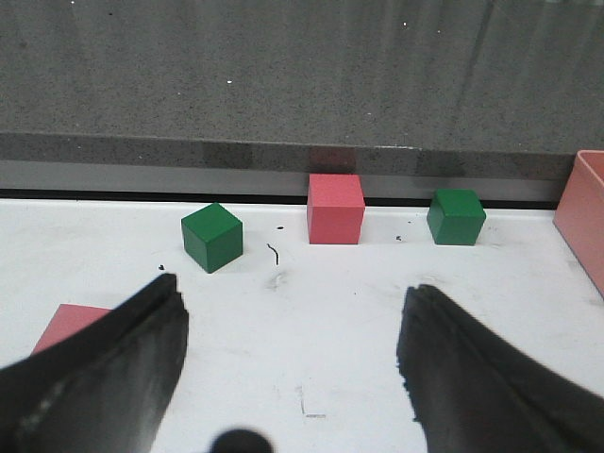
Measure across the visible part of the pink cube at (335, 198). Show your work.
Actual size ≈ 8.0 cm
Endpoints: (334, 242), (337, 174)
Size in the image = √((337 − 334)² + (242 − 174)²) = 68 px
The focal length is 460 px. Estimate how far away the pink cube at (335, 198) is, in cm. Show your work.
Distance from the camera = focal length × actual size / size in the image = 460 × 8.0 / 68 = 54.1 cm
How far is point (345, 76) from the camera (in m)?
0.681
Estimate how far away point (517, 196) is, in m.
0.604
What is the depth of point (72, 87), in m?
0.607
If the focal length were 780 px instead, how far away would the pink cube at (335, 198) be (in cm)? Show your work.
Distance from the camera = focal length × actual size / size in the image = 780 × 8.0 / 68 = 91.8 cm
